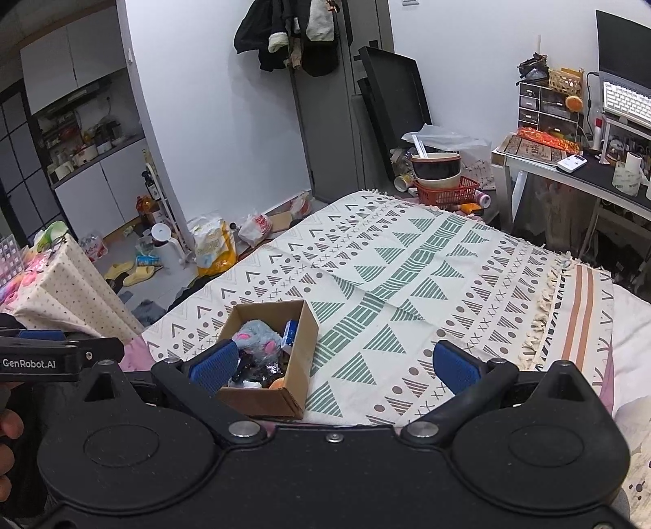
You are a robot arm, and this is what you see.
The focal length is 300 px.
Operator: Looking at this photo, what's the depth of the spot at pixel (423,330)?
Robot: About 55 centimetres.
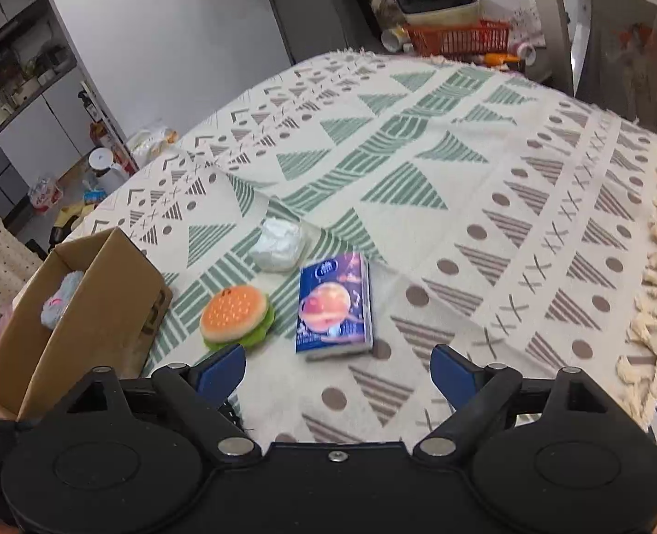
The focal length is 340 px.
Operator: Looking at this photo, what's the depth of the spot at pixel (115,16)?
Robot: About 90 centimetres.
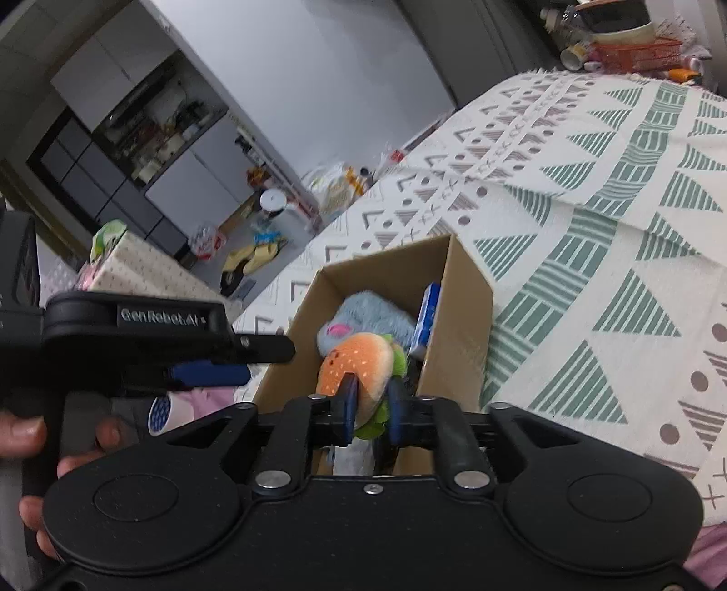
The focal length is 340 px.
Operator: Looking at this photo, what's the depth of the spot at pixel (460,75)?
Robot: About 136 centimetres.
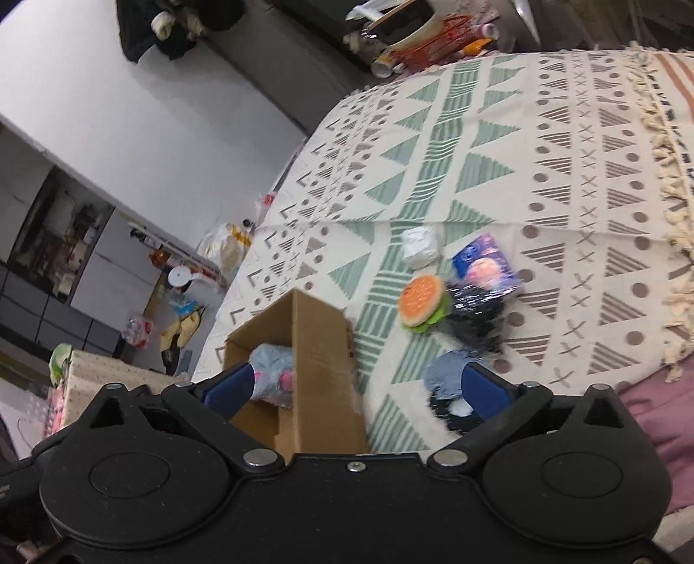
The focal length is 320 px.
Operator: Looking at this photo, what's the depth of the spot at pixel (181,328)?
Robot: About 174 centimetres.
